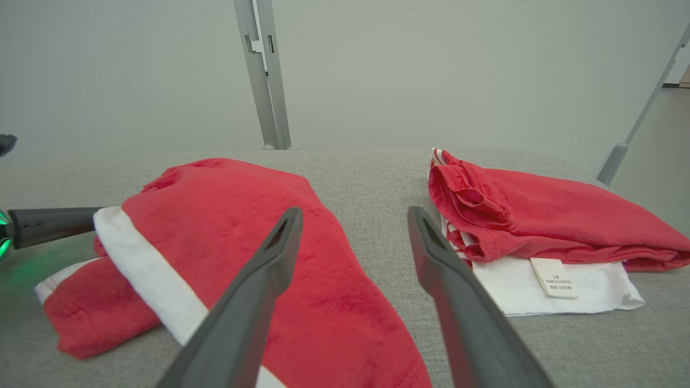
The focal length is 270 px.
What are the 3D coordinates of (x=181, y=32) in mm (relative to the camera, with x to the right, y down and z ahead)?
(-371, -366, 589)

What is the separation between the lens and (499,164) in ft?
1.225

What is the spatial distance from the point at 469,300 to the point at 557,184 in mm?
274

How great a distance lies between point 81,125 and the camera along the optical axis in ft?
2.337

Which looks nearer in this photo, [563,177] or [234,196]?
[234,196]

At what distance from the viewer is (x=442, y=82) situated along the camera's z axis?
637 mm

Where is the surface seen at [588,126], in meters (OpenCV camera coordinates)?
(0.663, -0.180, 0.697)

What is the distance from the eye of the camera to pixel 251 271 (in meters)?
0.076

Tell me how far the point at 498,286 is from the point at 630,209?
0.176m

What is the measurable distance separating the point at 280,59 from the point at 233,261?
580 millimetres

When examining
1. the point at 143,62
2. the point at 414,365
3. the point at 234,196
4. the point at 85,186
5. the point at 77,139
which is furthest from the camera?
the point at 77,139

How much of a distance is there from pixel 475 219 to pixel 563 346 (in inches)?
3.92

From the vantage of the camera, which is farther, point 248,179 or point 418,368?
point 248,179

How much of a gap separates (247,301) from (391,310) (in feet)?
0.372

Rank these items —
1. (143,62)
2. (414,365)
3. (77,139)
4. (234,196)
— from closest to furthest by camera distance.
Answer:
(414,365)
(234,196)
(143,62)
(77,139)

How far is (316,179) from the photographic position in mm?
327

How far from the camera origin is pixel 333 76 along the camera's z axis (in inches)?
24.91

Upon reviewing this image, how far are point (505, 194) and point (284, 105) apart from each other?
0.575m

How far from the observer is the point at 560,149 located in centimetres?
73.6

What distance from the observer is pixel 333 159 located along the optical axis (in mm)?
383

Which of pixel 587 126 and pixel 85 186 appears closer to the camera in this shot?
pixel 85 186

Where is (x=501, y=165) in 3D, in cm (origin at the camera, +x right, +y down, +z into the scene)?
(22.0, -3.9, 37.0)

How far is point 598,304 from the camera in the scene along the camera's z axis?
0.604 feet
